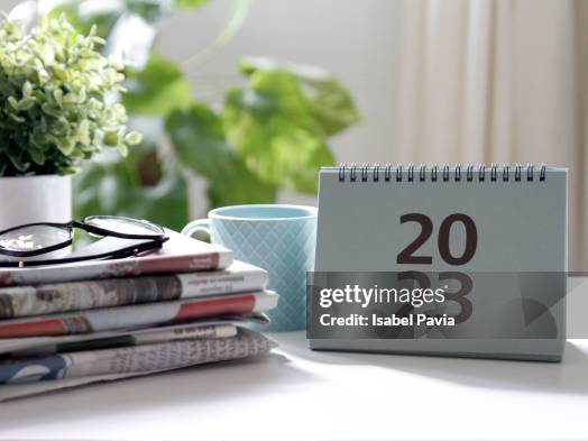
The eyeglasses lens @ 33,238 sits 1.04 meters from the camera.
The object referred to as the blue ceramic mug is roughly 0.11 meters long.
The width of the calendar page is 0.19 meters.
